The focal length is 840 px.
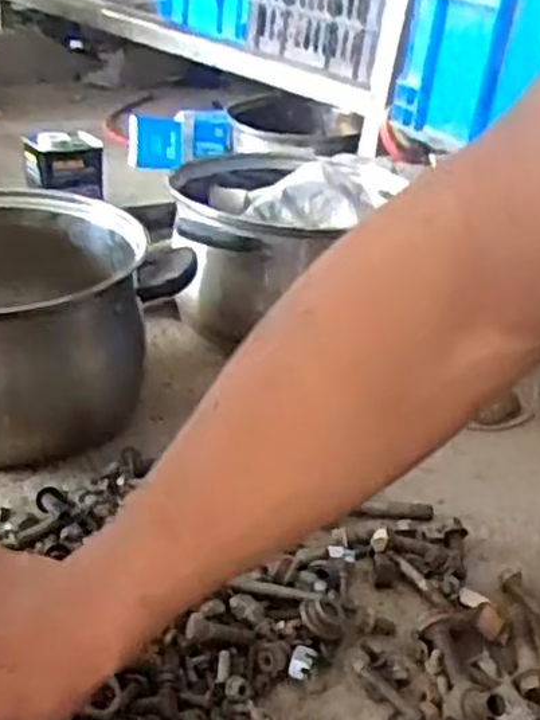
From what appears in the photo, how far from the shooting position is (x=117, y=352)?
2.400 feet

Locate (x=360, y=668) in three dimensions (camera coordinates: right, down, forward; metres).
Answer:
(0.060, 0.203, 0.524)

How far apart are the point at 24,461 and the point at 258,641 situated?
28.9 cm

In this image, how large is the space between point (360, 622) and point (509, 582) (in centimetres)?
13.0

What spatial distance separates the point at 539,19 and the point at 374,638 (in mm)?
620

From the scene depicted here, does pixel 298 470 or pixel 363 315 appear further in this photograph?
pixel 298 470

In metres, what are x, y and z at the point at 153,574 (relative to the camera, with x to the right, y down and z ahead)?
(-0.048, 0.089, 0.336)

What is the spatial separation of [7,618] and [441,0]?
0.827m

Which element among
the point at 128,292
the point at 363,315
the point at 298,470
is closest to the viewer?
the point at 363,315

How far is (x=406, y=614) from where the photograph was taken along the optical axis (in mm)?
596

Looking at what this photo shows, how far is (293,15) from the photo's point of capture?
1.523 m

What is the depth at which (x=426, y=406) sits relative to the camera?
0.949 feet

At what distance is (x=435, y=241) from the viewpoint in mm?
259

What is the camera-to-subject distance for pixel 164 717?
0.468m

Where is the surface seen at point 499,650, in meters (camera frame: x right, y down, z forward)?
(0.159, 0.202, 0.555)

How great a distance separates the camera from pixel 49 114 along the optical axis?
196.1cm

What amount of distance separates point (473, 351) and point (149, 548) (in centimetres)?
15.1

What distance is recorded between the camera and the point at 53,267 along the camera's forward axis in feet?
3.117

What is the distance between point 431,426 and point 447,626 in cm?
29.9

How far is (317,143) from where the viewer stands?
151.6 centimetres

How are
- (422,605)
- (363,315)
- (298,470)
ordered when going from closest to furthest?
(363,315) → (298,470) → (422,605)

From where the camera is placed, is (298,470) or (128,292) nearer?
(298,470)

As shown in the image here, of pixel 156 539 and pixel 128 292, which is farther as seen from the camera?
pixel 128 292
